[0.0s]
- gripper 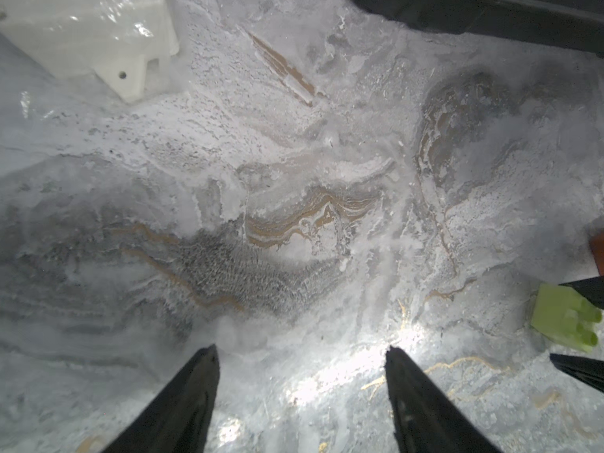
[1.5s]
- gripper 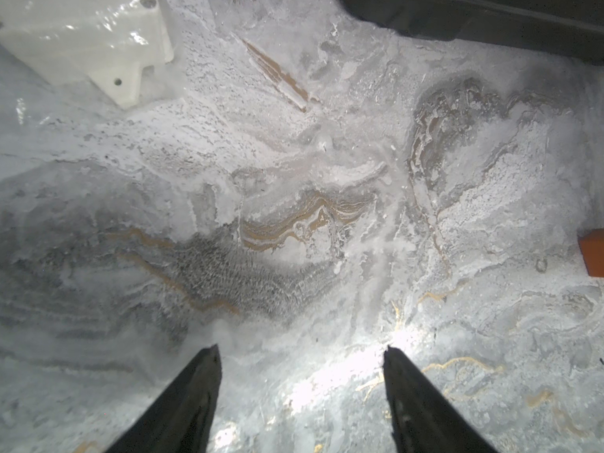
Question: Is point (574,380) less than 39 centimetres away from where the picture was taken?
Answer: yes

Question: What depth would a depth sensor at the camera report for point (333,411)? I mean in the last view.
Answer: 15.0 centimetres

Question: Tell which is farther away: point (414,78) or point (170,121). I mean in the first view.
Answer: point (414,78)

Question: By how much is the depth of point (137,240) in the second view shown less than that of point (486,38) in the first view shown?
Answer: 7.6 centimetres

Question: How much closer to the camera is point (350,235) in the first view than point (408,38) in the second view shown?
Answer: 3.0 centimetres

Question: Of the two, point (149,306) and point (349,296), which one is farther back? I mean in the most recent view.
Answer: point (349,296)

